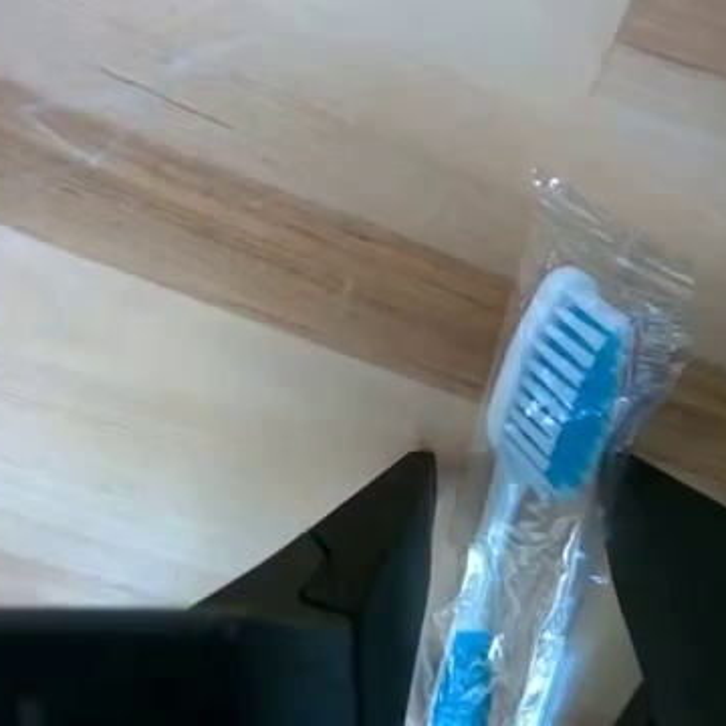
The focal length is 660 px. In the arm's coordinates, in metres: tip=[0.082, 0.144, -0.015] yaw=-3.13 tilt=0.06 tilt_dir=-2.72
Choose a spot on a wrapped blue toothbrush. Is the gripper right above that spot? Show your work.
Wrapped blue toothbrush: at (551, 412)
Where the gripper would land: (519, 477)
Gap right in the image ≈ 0.003 m
Gap up in the image ≈ 0.016 m
Image right, in the arm's axes = (cos(yaw), sin(yaw)) = (cos(-3.13), sin(-3.13)) = (-1.000, -0.012)
Image up, in the arm's axes = (-sin(yaw), cos(yaw)) = (0.012, -1.000)
Move = gap right × image right + gap up × image up = 0.003 × (-1.000, -0.012) + 0.016 × (0.012, -1.000) = (-0.003, -0.016) m
Target = tip + move = (0.082, 0.144) + (-0.003, -0.016) = (0.079, 0.128) m
Length of the move = √((-0.003)² + (-0.016)²) = 0.016 m
Lined up (within 0.02 m)? 0.016 < 0.02, so yes
